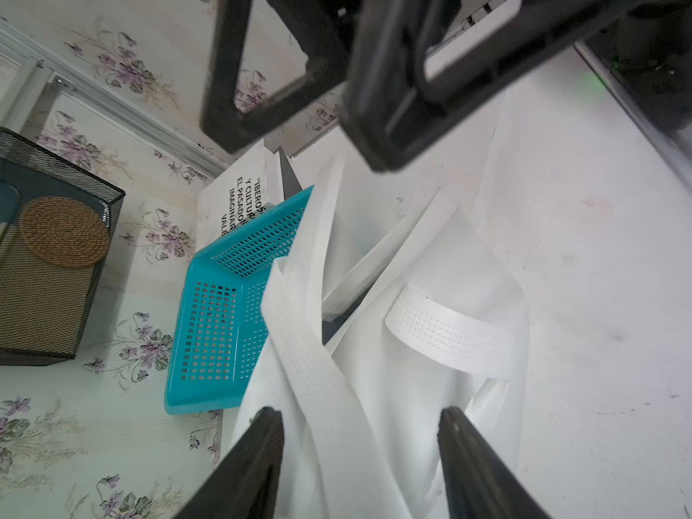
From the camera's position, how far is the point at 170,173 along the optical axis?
0.706 m

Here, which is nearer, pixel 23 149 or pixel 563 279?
pixel 563 279

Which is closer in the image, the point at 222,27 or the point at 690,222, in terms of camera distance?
the point at 222,27

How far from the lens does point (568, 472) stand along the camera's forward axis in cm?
25.5

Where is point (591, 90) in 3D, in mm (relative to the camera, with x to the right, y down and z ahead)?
(303, -196, 339)

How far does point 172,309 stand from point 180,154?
1.177ft

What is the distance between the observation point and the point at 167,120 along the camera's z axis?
2.246 ft

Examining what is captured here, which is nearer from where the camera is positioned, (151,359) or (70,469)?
(70,469)

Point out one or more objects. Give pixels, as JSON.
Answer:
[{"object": "strap handle", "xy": [312, 382]}, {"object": "delivery bag", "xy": [401, 395]}]

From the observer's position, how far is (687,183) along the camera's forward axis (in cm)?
26.2

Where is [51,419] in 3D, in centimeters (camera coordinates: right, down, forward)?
(-40.3, 20.5, 42.6)

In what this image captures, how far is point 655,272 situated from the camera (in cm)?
25.8

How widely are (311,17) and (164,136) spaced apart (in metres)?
0.721

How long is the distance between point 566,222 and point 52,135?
0.818m

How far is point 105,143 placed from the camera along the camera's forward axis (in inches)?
23.97

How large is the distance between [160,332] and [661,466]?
69.6cm

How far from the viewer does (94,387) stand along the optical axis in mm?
471

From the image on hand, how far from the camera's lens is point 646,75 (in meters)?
0.302
